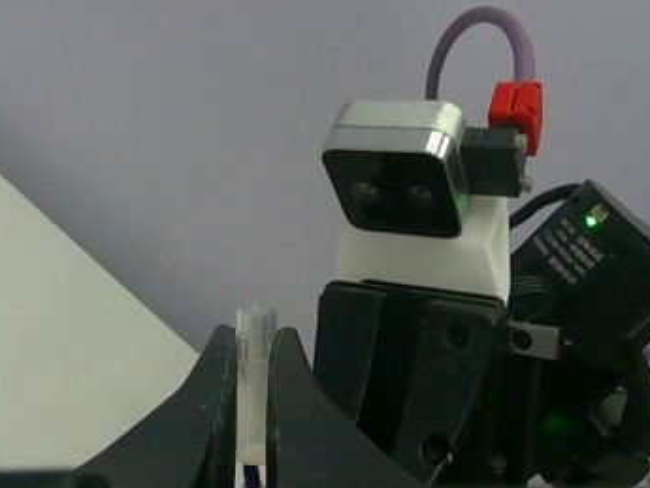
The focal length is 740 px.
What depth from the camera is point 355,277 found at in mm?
249

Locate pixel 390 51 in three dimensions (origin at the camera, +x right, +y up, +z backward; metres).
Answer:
(0.060, 0.176, -0.680)

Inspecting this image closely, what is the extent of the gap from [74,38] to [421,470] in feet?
2.158

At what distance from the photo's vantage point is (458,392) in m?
0.214

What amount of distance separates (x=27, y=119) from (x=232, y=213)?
0.801 feet

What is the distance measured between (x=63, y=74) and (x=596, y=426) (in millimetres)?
630

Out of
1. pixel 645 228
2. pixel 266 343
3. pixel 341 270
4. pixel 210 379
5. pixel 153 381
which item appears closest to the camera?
pixel 210 379

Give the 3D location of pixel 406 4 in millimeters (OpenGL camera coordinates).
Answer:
(72, 215, -669)

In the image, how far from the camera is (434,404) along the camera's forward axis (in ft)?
0.702

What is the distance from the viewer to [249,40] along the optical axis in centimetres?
70.3

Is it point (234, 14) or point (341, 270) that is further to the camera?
point (234, 14)

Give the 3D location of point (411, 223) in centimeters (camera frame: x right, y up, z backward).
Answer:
(2.7, 0.7, -23.8)

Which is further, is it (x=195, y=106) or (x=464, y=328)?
(x=195, y=106)

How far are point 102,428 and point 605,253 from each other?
0.421 m

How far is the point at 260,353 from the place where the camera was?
139 mm

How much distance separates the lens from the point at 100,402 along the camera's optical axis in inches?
22.96

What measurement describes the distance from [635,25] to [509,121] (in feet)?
1.554

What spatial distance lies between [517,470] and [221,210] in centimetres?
54.9

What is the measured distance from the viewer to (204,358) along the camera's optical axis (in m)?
0.126

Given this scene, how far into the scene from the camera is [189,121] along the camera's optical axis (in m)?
0.732

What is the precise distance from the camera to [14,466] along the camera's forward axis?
0.481 meters

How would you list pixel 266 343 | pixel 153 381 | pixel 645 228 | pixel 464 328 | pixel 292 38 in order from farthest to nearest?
pixel 292 38 > pixel 153 381 > pixel 645 228 > pixel 464 328 > pixel 266 343

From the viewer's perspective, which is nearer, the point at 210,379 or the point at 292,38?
the point at 210,379
